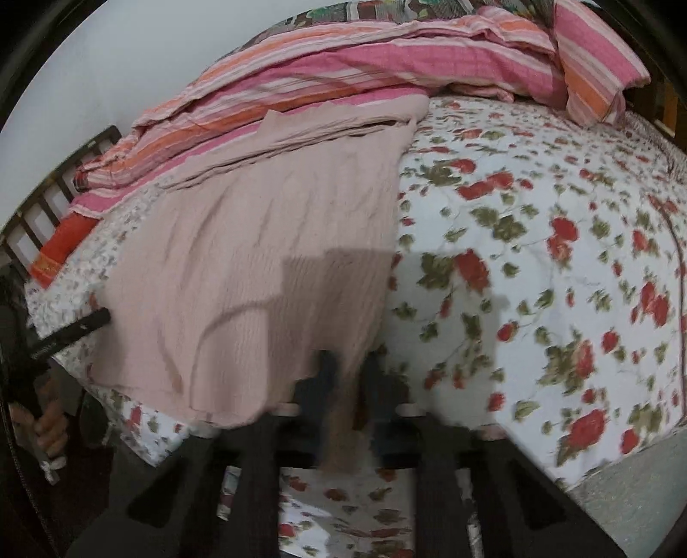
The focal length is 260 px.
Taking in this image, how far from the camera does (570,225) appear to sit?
11.0cm

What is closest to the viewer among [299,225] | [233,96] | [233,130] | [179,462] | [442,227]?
[179,462]

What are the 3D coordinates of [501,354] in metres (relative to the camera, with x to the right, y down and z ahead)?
(0.069, 0.028, 0.103)

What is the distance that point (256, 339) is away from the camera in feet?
0.433

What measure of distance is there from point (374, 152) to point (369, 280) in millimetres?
123

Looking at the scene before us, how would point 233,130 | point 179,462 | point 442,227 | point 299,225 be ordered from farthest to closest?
point 233,130, point 299,225, point 442,227, point 179,462

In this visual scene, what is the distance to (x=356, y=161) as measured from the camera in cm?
18.6

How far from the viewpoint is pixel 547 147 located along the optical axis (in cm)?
16.7

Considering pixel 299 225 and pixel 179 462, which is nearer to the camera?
pixel 179 462

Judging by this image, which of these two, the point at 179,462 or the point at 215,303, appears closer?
the point at 179,462

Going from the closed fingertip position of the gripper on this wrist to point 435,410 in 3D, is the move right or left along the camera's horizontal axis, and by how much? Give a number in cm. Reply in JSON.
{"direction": "right", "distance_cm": 3.7}

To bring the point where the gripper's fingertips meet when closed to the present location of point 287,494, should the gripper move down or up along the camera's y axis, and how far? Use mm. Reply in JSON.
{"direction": "down", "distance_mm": 68}

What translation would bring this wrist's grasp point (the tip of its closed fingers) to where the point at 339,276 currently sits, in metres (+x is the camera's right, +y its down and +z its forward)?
(-0.006, -0.045, 0.004)

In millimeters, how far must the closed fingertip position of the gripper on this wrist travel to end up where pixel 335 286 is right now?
40

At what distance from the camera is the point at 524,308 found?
105mm

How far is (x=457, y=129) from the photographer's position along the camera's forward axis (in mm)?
219

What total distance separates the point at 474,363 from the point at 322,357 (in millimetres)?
67

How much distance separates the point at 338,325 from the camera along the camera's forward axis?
122 millimetres

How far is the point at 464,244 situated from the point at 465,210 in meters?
0.024

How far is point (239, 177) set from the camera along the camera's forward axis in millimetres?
229

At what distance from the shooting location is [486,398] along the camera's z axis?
0.099 meters

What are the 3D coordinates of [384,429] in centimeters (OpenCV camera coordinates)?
(1.1, 4.3, 7.4)

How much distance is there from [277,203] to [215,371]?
4.66 inches

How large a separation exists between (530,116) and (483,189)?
0.293 m

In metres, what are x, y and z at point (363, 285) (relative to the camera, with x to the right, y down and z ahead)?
(0.007, -0.003, 0.128)

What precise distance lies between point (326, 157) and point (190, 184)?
23.1 cm
